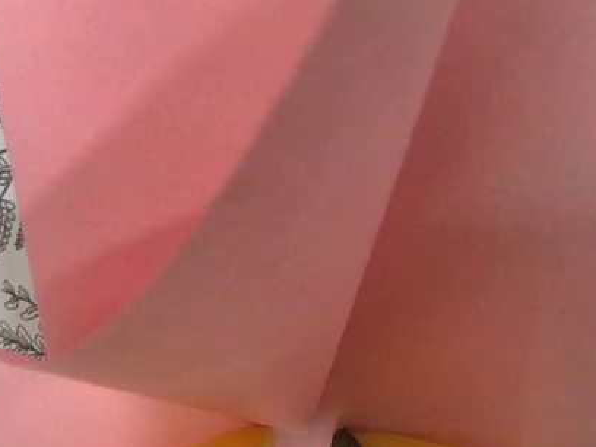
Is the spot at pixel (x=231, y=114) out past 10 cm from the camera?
No.
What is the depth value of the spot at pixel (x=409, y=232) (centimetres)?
Roughly 7.4 cm from the viewpoint.
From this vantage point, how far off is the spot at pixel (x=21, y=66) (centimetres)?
Looks like 8.3 cm.
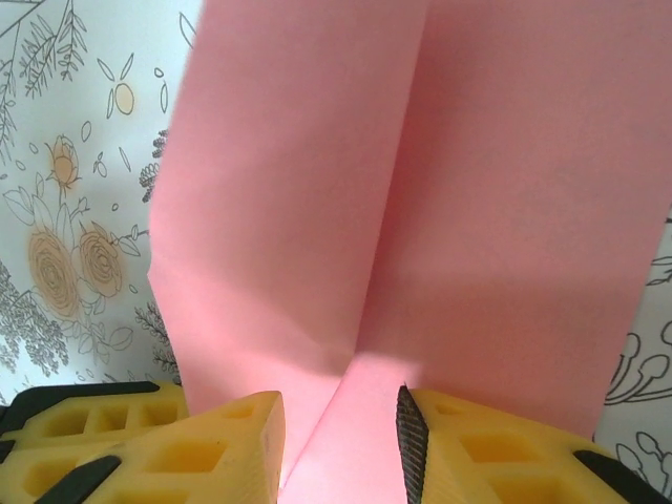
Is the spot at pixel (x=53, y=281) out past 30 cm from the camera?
No.
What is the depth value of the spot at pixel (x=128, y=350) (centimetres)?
Roughly 16.1 cm from the viewpoint.
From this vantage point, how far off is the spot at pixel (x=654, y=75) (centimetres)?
Looks like 6.2 cm.
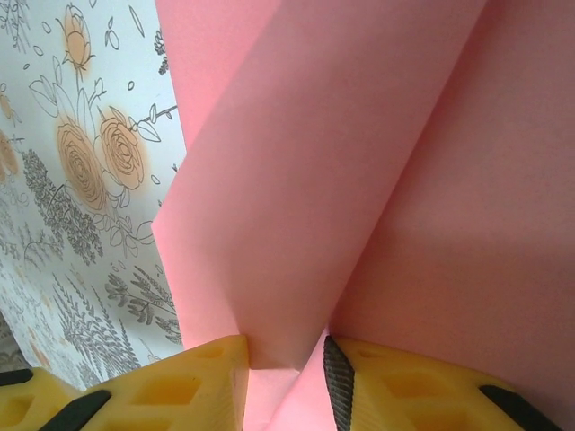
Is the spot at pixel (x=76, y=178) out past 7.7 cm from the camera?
Yes.
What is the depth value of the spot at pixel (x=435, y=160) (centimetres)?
Roughly 5.9 cm from the viewpoint.
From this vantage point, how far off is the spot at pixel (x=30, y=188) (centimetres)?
Looks like 21.1 cm.
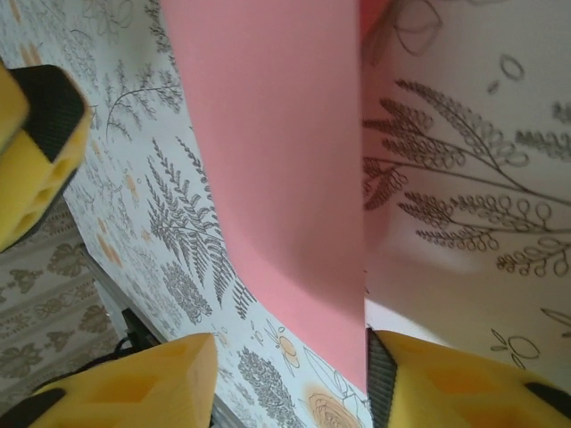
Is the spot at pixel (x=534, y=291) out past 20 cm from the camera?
No.
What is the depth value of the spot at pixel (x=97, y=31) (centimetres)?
Roughly 17.7 cm from the viewpoint.
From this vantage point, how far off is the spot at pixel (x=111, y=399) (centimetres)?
Looks like 6.2 cm.
